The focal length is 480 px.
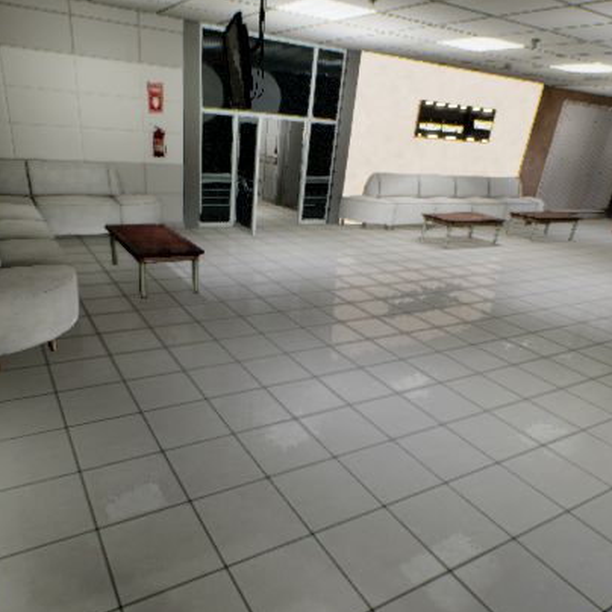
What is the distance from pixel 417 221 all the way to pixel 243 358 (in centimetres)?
793

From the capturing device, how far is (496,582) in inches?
90.9

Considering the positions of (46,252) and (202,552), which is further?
(46,252)

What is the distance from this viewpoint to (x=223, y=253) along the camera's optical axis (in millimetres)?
7831

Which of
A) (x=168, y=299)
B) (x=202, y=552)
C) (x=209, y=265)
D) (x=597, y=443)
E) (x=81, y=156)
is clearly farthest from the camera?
(x=81, y=156)

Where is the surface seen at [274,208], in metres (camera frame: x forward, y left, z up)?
(12.57, 0.82, 2.39)

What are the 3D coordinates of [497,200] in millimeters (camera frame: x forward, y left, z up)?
(12882, -4753, 2542)

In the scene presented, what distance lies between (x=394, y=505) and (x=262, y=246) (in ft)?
20.8

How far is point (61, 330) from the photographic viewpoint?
4.08 m

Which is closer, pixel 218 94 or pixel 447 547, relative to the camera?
pixel 447 547

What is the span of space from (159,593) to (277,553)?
598 millimetres

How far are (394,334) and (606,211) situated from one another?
49.4ft

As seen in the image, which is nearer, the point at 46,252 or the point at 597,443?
the point at 597,443

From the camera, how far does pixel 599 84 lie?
12.2 m

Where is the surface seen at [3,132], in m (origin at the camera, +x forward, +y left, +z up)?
(7.40, 4.57, 2.57)

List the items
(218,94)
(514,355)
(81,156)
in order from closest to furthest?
1. (514,355)
2. (81,156)
3. (218,94)

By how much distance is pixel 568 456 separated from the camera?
3434 mm

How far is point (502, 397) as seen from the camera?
4172 mm

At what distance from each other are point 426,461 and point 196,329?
2675 mm

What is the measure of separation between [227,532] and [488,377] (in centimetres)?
300

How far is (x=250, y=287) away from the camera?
20.8 ft

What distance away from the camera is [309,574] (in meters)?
2.21

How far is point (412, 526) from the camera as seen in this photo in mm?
2603
